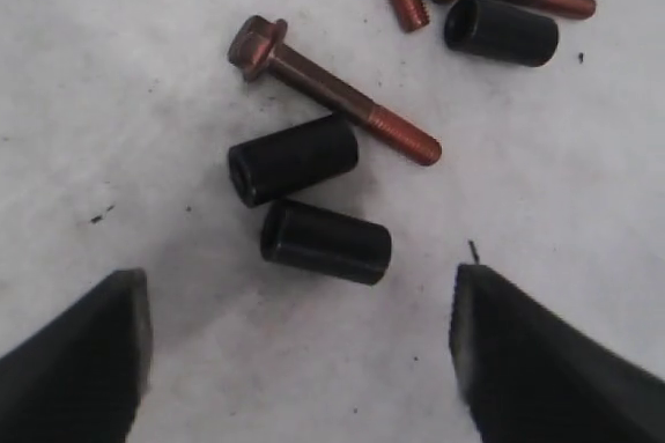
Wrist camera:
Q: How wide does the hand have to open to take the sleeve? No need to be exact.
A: Approx. 17 millimetres
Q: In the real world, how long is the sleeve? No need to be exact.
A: Approx. 36 millimetres
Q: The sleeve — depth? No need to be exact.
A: Approx. 153 millimetres
